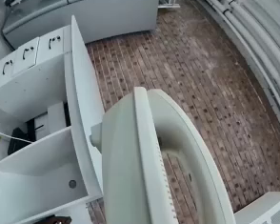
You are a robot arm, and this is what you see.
- Guess how far the surface at (63, 167) is from the lens.
- 98.5cm.
- i need the depth for the surface at (245, 220)
- Around 63.7cm.
- From the camera's point of view, is the surface at (268, 169) or the surface at (62, 151) farther away?
- I think the surface at (268, 169).
- Could you tell me how far apart the surface at (268, 169) and the surface at (63, 167) really are?
- Best guess: 183.8cm.
- In terms of depth, which comes first from the camera: the surface at (51, 202) or the surface at (250, 163)?
- Closer: the surface at (51, 202)
- please estimate depth for the surface at (145, 55)
- Estimated at 156.1cm.
